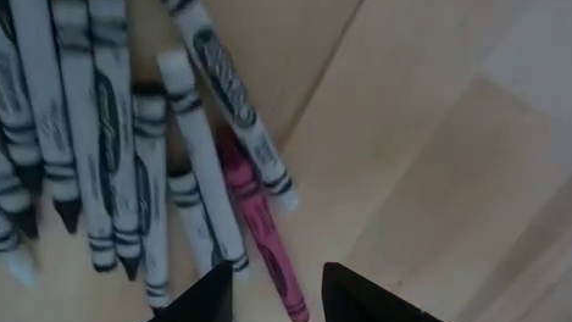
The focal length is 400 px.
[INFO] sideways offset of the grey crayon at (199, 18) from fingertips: left by 2 cm
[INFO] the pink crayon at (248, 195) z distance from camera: 13 cm
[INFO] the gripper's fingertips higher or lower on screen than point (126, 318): higher
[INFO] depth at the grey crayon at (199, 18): 10 cm
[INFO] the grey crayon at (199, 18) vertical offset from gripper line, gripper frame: up by 7 cm
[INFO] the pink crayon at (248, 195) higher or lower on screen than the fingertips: higher
